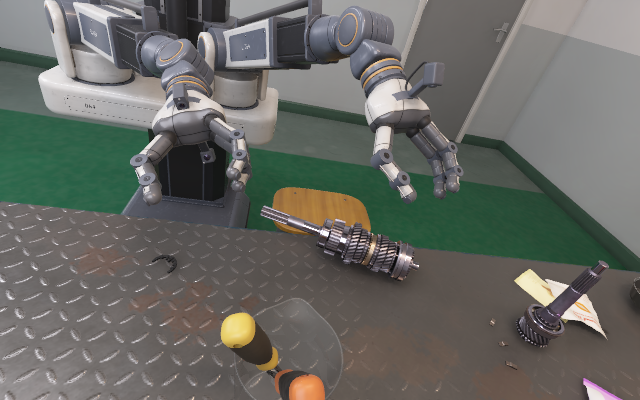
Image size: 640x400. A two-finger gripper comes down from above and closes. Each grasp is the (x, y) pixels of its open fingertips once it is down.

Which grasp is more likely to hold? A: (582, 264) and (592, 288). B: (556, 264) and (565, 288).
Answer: A

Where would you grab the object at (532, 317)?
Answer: [[578, 269], [602, 285]]

